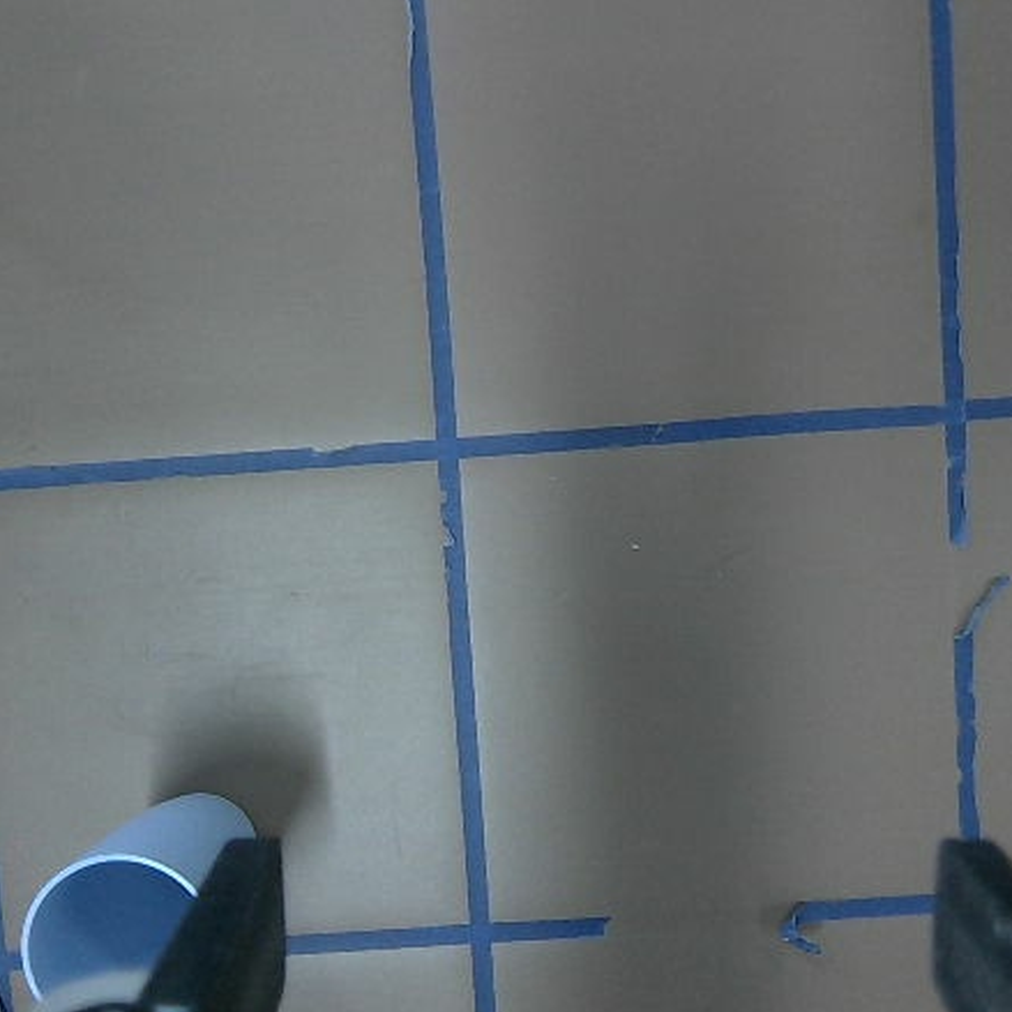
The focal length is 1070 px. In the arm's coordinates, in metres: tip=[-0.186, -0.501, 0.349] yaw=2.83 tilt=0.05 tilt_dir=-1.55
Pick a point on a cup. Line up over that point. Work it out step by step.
Cup: at (104, 916)
Spot straight below the gripper: (556, 556)
Error right in the image ~ -0.201 m
Error up in the image ~ -0.152 m
Image right, in the arm's axes = (cos(yaw), sin(yaw)) = (cos(2.83), sin(2.83)) = (-0.952, 0.307)
Image up, in the arm's axes = (-sin(yaw), cos(yaw)) = (-0.307, -0.952)
Move = error right * image right + error up * image up = -0.201 * (-0.952, 0.307) + (-0.152) * (-0.307, -0.952) = (0.238, 0.083) m
Target = tip + move = (-0.186, -0.501) + (0.238, 0.083) = (0.052, -0.418) m
Distance to move = sqrt(0.238**2 + 0.083**2) = 0.252 m
Lined up before moving (within 0.02 m)? 0.252 >= 0.02, so no
